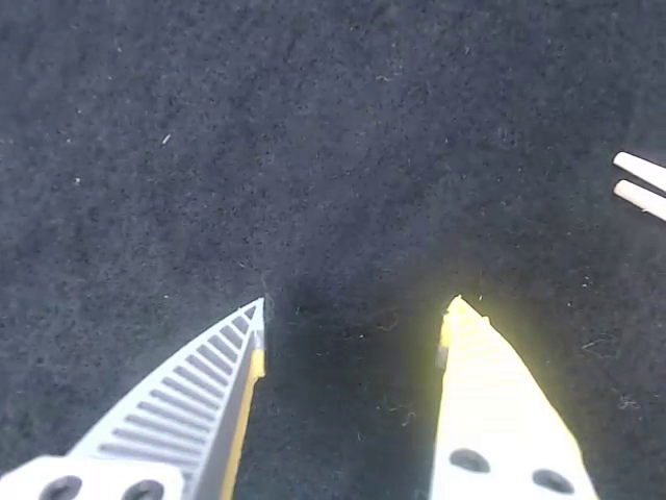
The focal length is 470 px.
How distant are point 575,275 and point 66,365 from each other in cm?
14.6

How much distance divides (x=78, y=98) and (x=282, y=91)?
0.176ft

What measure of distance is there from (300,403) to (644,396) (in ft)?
0.34

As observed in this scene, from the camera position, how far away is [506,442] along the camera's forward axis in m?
0.08

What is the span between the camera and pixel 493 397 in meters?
0.09

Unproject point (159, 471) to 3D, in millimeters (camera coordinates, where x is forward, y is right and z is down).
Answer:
(67, -23, 32)

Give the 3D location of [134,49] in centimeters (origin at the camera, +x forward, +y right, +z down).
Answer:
(12.4, -4.9, -5.1)

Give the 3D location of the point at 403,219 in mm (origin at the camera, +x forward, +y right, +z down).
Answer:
(133, 23, -7)

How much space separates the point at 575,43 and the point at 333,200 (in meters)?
0.08

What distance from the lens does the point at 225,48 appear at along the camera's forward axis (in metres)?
0.13

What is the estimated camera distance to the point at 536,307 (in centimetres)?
13.7

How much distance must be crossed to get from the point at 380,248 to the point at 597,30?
3.33 inches

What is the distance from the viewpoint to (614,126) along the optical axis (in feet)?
0.44

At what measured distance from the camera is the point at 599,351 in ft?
0.46

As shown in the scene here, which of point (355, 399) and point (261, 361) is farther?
point (355, 399)

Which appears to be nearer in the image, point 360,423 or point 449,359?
point 449,359

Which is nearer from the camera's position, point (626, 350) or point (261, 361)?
point (261, 361)

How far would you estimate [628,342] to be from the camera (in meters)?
0.14

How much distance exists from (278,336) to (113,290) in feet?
0.15

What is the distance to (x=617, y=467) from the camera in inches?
5.65

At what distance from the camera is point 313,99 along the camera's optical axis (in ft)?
0.42
